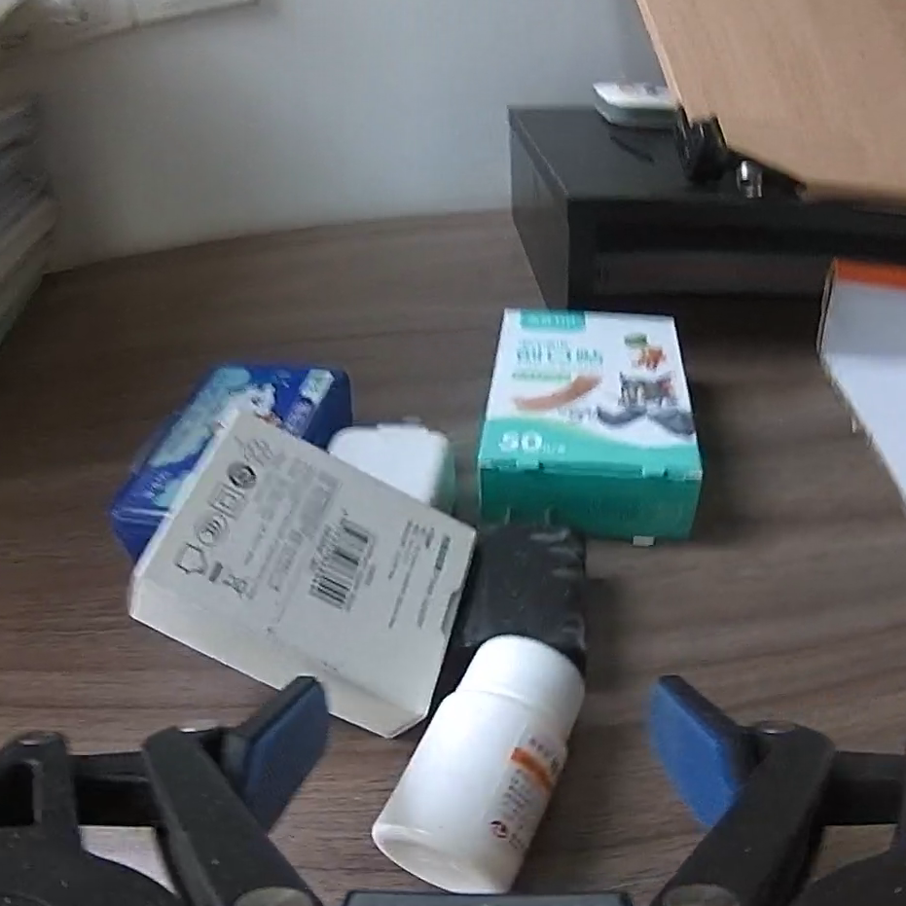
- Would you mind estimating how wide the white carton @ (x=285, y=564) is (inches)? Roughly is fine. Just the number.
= 3
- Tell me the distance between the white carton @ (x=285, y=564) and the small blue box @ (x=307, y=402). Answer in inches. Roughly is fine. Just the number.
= 4
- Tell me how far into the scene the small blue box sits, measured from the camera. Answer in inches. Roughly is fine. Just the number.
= 10
